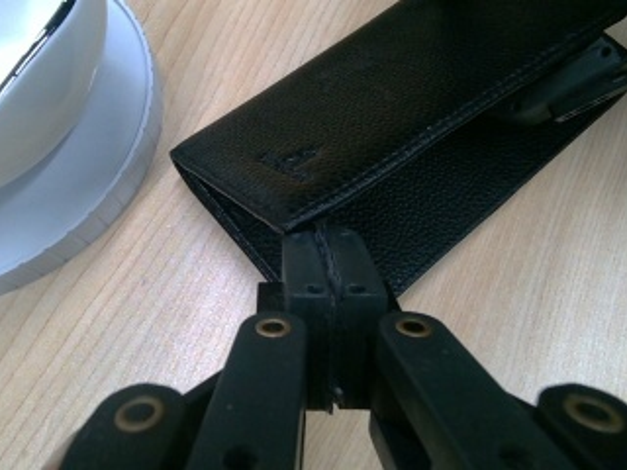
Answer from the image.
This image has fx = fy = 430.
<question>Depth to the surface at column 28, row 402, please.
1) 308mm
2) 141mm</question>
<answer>2</answer>
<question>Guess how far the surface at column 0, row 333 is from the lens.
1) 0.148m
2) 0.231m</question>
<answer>1</answer>
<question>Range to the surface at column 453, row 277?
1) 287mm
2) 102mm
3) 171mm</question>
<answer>3</answer>
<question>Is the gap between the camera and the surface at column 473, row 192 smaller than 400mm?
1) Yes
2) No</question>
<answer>1</answer>
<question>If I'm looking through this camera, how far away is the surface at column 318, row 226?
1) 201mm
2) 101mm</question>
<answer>2</answer>
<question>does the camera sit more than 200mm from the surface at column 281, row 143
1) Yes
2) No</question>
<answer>2</answer>
